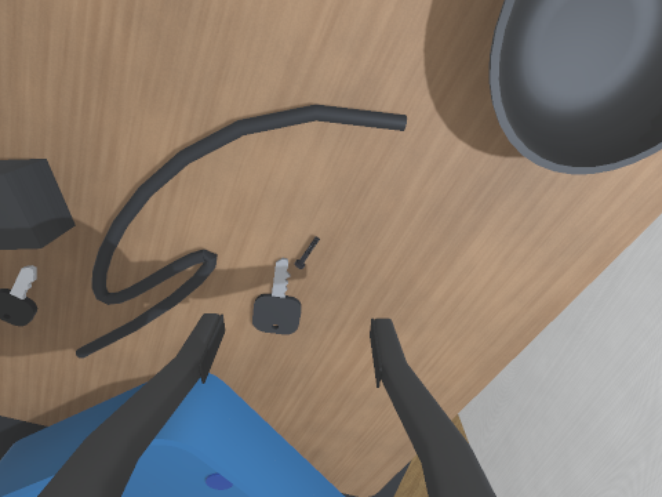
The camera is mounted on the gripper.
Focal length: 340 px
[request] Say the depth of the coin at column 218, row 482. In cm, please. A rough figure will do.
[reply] 29 centimetres
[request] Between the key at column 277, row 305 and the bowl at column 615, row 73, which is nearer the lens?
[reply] the bowl
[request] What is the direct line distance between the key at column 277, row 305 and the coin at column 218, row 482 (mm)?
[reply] 195 millimetres
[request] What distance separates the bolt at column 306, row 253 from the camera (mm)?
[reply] 180 millimetres
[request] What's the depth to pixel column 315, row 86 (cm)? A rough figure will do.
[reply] 14 centimetres
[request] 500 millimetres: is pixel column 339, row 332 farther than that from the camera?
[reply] no
